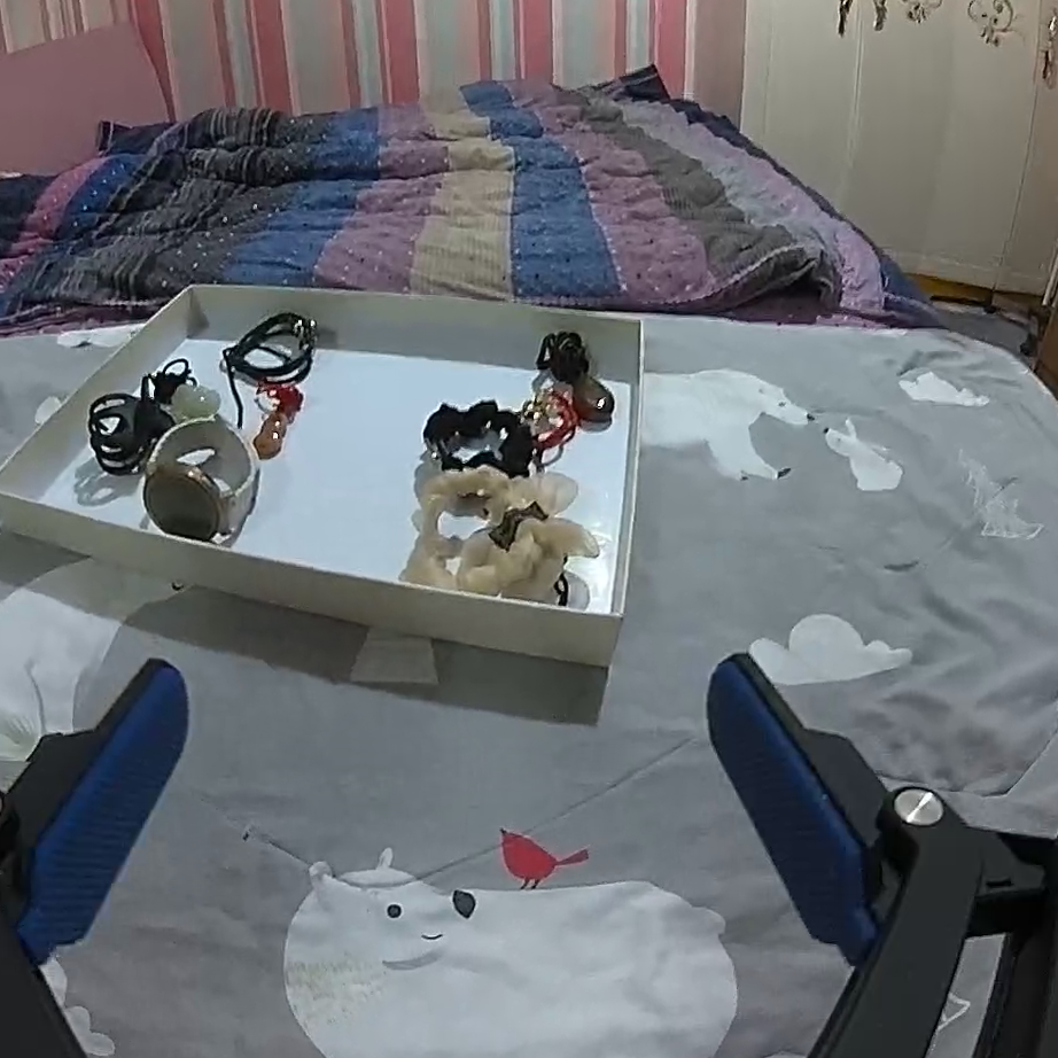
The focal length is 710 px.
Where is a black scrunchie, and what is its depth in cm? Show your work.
Position in the image: (444, 430)
Endpoints: (423, 431), (535, 443)
Apparent size = √((535 - 423)² + (443 - 431)²) = 113 px
Real size ≈ 5.9 cm
Distance from the camera = focal length · real size / apparent size = 710 · 5.9 / 113 = 37.1 cm
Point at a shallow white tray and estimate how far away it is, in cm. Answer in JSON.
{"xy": [329, 534], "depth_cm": 34.5}
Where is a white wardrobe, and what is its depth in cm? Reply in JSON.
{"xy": [923, 26], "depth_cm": 163.2}
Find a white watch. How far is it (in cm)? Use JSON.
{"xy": [189, 498], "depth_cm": 32.4}
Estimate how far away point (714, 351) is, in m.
0.462
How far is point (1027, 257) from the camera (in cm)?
205.2
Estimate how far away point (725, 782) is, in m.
0.232
